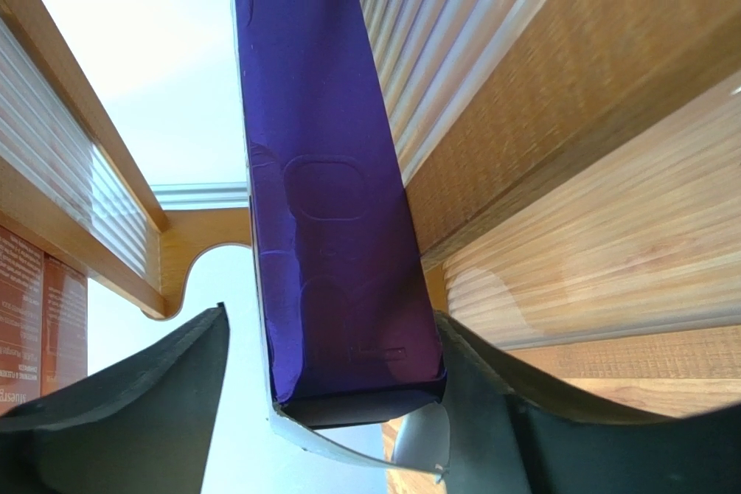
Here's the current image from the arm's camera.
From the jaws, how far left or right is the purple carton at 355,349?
7 millimeters right
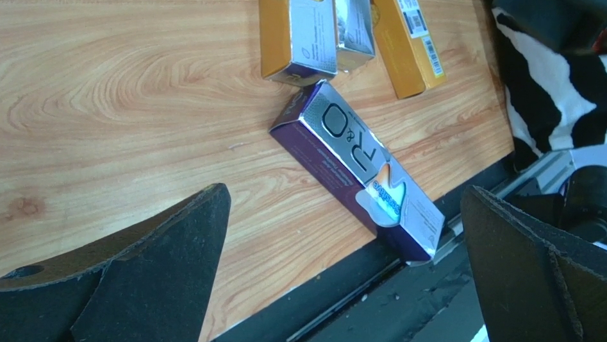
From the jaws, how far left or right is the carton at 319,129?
21 millimeters left
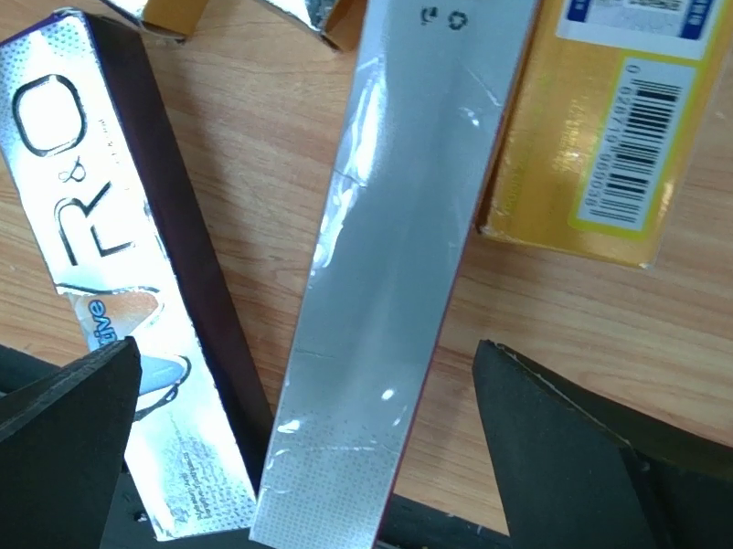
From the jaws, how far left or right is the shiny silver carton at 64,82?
76 millimeters left
